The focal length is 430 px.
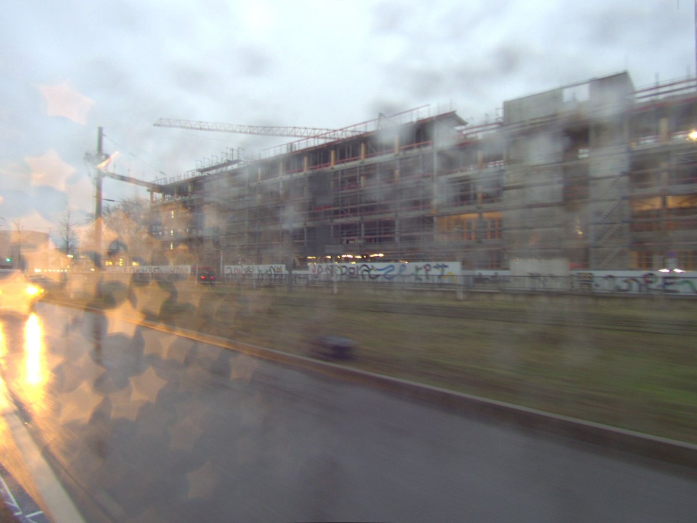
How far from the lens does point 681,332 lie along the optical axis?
531 inches

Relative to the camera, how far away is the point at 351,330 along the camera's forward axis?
40.2 ft

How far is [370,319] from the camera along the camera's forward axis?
17159 millimetres

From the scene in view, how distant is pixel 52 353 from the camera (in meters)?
8.39

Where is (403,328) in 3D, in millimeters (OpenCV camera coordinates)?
(1716, 2027, 13501)

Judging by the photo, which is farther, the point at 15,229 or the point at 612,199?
the point at 612,199

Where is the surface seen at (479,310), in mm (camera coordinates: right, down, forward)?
(7126, 2549, 23638)

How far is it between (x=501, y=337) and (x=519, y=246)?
35.9 metres

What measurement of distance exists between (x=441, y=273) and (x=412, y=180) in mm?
20245

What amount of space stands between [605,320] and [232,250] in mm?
63232

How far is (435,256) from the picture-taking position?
159ft

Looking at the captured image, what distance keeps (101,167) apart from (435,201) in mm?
34006

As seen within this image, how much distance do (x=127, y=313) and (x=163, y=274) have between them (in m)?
63.8

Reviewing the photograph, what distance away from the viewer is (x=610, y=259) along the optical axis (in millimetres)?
39471

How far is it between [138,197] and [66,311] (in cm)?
645

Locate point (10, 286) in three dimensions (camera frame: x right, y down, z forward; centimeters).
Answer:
(-1391, 102, 1776)

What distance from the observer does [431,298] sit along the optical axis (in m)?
30.0

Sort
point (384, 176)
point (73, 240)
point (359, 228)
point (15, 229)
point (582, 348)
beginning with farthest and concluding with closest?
point (359, 228) > point (384, 176) > point (15, 229) > point (73, 240) > point (582, 348)

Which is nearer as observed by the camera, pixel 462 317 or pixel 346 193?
pixel 462 317

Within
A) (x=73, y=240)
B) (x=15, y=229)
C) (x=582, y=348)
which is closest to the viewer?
(x=582, y=348)

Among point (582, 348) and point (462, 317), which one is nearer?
point (582, 348)

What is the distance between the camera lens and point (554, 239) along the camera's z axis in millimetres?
42477

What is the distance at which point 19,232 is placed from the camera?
112 feet
